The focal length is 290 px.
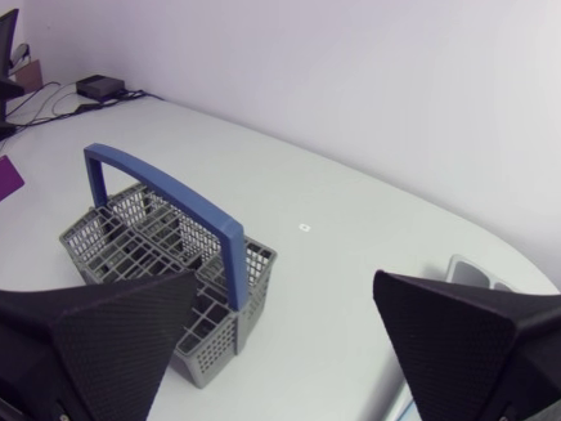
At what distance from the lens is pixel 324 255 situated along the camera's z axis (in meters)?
0.474

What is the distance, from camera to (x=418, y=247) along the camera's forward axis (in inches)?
20.20

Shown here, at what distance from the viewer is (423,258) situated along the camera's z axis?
49.4cm

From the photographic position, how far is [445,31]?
44.2 centimetres

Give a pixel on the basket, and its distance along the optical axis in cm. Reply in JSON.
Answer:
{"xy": [165, 249], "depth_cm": 28.8}

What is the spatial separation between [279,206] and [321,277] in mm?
172

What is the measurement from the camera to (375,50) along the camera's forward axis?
1.782 feet

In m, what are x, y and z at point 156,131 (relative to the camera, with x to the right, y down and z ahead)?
(-0.341, -0.213, 0.732)

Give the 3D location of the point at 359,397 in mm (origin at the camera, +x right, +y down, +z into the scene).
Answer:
(95, 229, 296)

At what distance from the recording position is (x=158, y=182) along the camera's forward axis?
214 millimetres

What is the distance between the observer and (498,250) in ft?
1.751

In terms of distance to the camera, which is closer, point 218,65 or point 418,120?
point 418,120

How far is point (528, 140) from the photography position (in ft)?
1.490

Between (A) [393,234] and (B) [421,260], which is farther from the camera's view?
(A) [393,234]

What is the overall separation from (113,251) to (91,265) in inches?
1.19

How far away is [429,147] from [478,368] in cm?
65.1

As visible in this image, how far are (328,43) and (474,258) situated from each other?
1.866ft

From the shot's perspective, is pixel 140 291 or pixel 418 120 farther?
pixel 418 120
